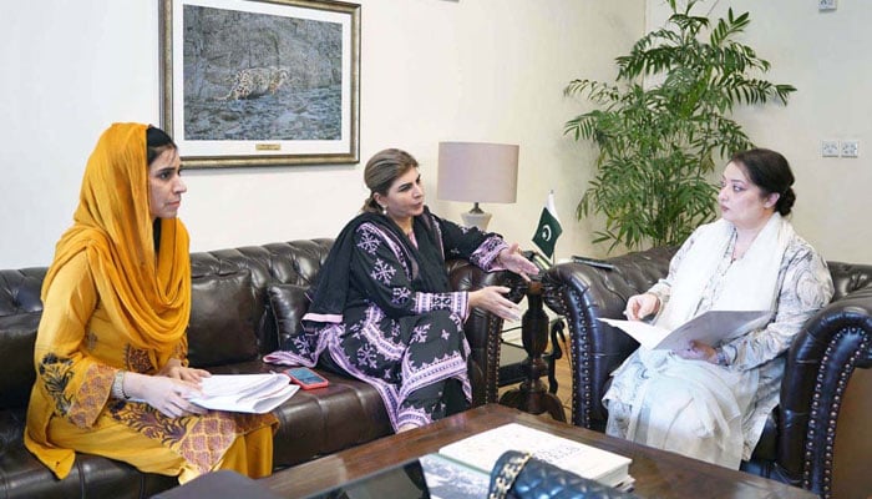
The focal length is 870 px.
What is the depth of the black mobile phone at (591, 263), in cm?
315.4
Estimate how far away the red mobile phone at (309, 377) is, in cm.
283.2
